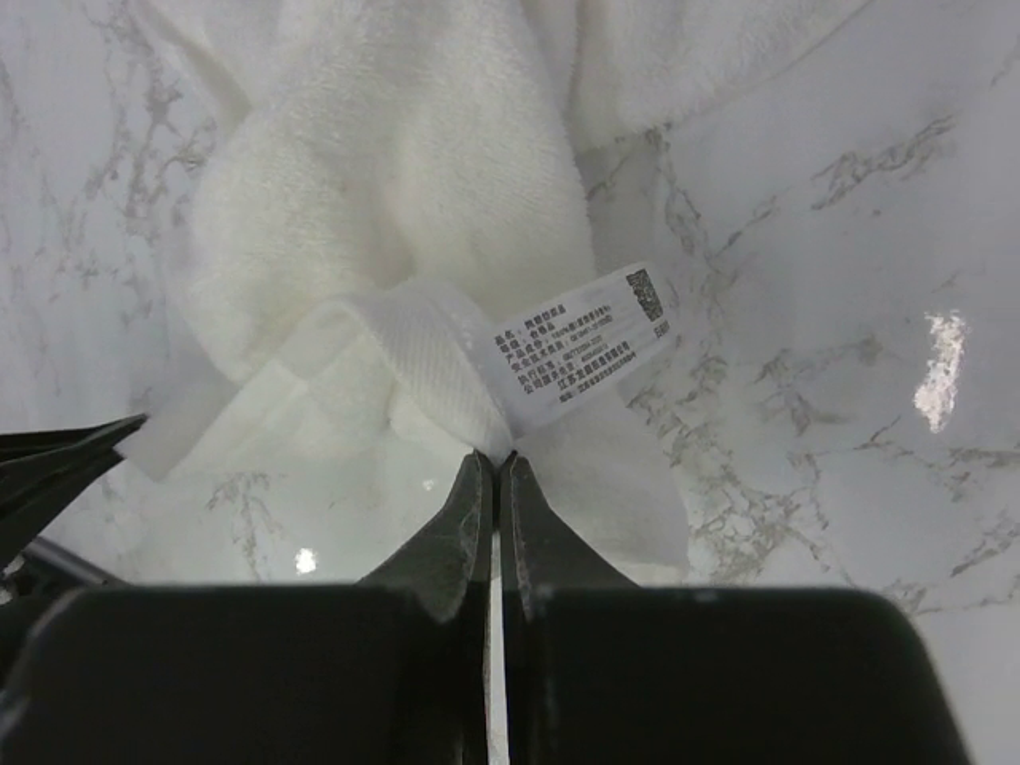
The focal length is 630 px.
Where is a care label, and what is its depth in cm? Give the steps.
Pixel: (564, 351)
Edge pixels: (562, 295), (606, 388)
Size in pixels = sqrt((606 - 562)**2 + (388 - 295)**2) = 103 px
Actual size ~ 2.6 cm
Distance from the camera = focal length * actual size / size in pixels = 630 * 2.6 / 103 = 15.9 cm
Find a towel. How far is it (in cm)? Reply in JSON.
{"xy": [391, 171], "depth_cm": 19.5}
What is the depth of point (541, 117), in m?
0.184
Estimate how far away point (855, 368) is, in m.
0.195
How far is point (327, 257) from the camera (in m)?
0.204
